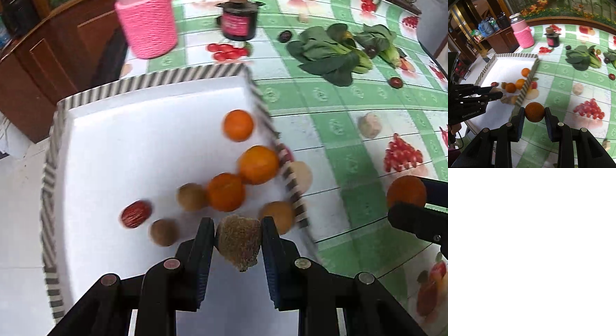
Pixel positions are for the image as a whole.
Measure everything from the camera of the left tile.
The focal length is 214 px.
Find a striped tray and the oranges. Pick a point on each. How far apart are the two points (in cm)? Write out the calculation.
Striped tray: at (157, 81), depth ≈ 20.6 cm
Oranges: at (259, 164), depth ≈ 17.5 cm
Offset in the image plane ≈ 13.8 cm
Depth offset = 20.6 - 17.5 = 3.1 cm
Straight-line distance = √(offset in the image plane² + depth offset²) = √(13.8² + 3.1²) = 14.1 cm
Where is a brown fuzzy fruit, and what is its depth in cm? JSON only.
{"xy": [239, 241], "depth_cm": 10.4}
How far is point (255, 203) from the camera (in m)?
0.188
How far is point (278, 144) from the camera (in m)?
0.180
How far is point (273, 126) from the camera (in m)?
0.185
